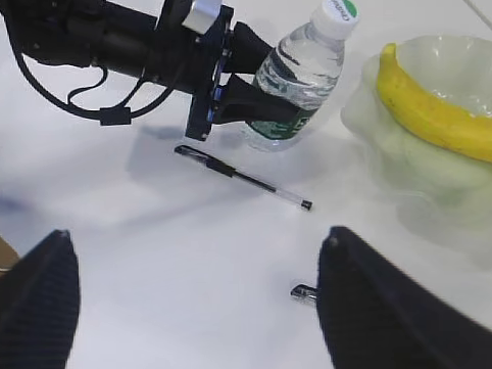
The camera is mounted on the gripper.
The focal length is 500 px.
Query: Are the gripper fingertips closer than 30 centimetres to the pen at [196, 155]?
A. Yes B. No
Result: B
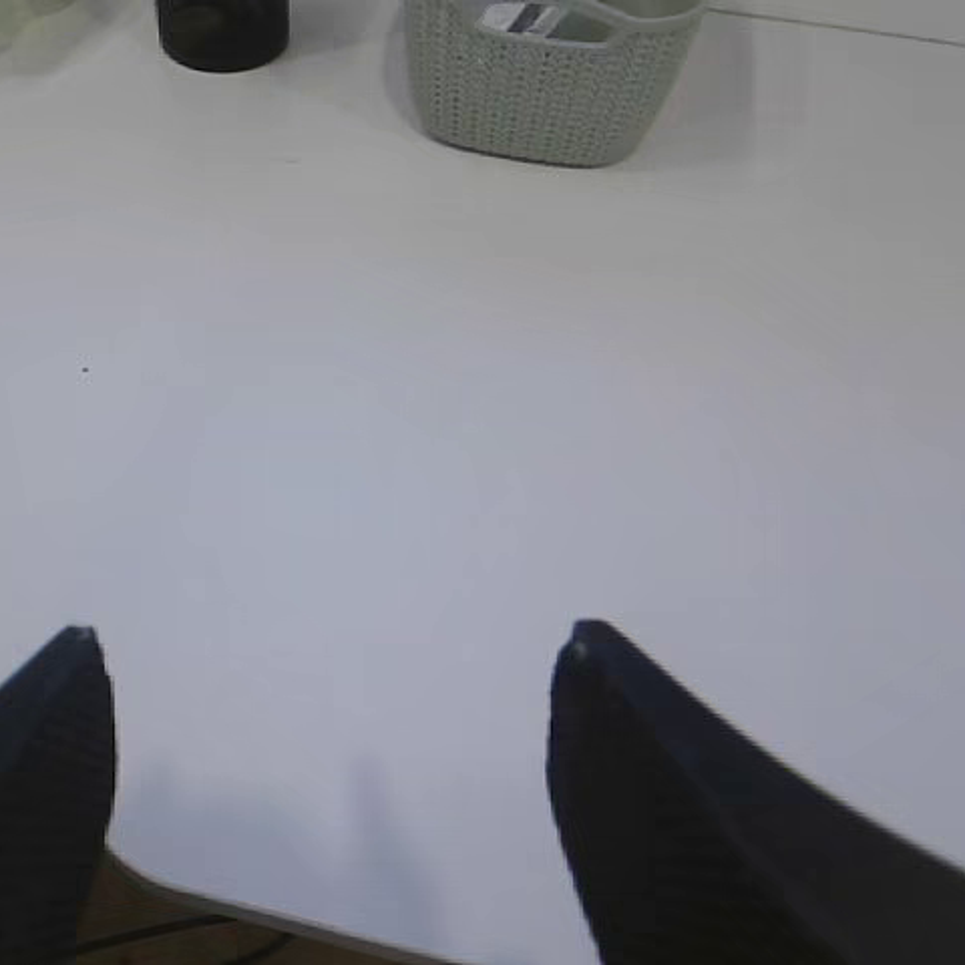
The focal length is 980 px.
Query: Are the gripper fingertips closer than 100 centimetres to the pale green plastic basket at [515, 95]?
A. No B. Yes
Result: B
